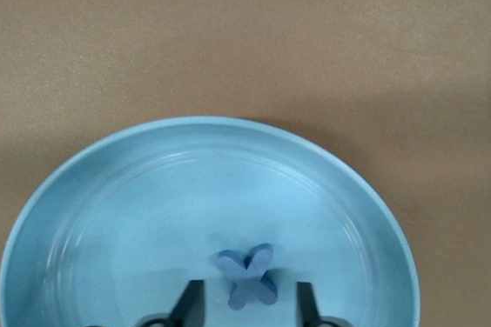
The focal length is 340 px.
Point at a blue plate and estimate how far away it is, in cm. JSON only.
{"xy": [131, 219], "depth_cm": 16.8}
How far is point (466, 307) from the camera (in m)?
0.188
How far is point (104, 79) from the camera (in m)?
0.156
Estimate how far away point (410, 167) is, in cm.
16.8
